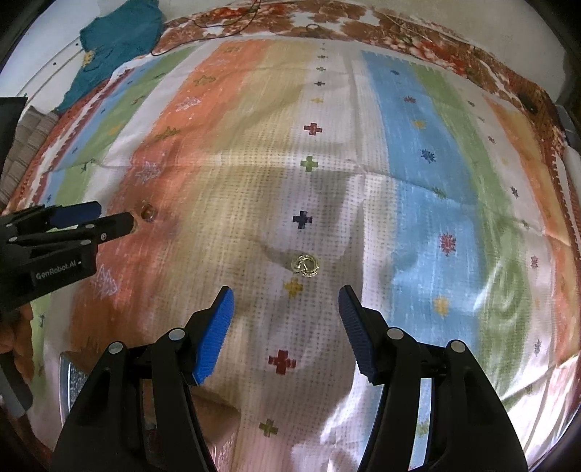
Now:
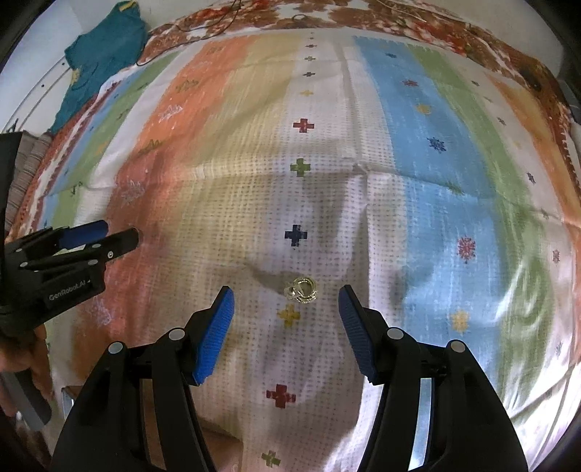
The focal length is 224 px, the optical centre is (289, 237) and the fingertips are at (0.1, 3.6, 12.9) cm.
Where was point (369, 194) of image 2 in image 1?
[366, 190]
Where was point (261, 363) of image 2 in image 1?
[266, 330]
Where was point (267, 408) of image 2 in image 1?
[268, 374]
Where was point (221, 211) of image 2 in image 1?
[236, 194]
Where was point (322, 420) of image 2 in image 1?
[320, 386]
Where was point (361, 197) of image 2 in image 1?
[359, 193]
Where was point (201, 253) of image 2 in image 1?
[215, 230]
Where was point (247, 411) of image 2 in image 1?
[247, 379]
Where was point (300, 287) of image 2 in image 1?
[304, 263]
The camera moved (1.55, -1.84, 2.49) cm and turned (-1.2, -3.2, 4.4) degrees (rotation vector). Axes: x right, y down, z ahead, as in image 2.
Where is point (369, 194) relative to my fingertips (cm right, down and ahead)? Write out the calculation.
Match in image 1: (366, 190)
Lens distortion: too large to triangulate
Depth by eye ≈ 16.3 cm
Right of the camera ≈ 6.2 cm
Down from the camera ≈ -3.4 cm
From the fingertips = (right, down, depth) − fingertips = (6.2, -3.4, 16.3) − (0.1, 3.6, 12.9) = (6.1, -7.0, 3.4) cm
If I closed now, would that point be between the fingertips? no
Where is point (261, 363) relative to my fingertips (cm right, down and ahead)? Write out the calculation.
Match in image 1: (266, 330)
Lens distortion: too large to triangulate
Depth by eye ≈ 13.3 cm
Right of the camera ≈ -1.9 cm
Down from the camera ≈ 8.5 cm
From the fingertips = (right, down, depth) − fingertips = (-1.9, 8.5, 13.3) − (0.1, 3.6, 12.9) = (-2.0, 4.9, 0.4) cm
If I closed now, would that point be between the fingertips? no
